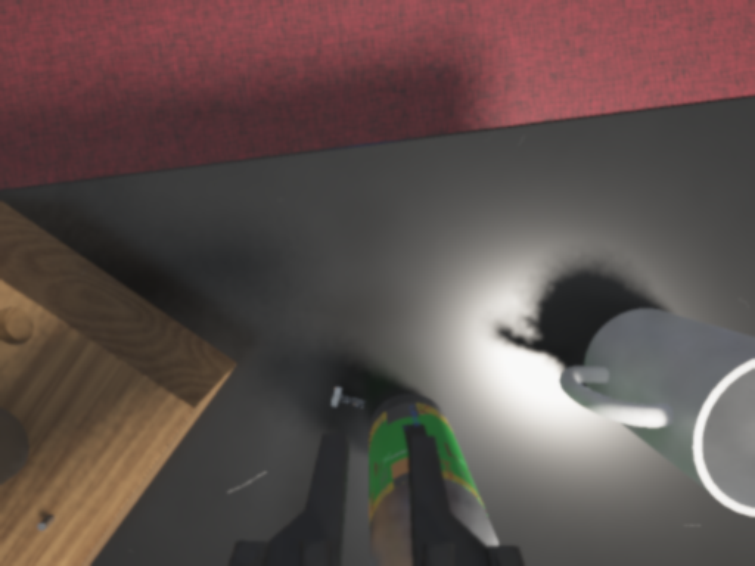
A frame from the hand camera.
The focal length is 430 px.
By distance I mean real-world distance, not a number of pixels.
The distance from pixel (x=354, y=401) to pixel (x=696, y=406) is 178 millimeters.
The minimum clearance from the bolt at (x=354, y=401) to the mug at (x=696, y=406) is 117 millimeters.
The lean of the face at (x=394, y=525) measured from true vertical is 22°.
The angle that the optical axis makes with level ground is 82°.
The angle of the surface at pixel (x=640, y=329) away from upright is 0°.
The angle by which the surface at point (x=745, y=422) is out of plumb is 0°.
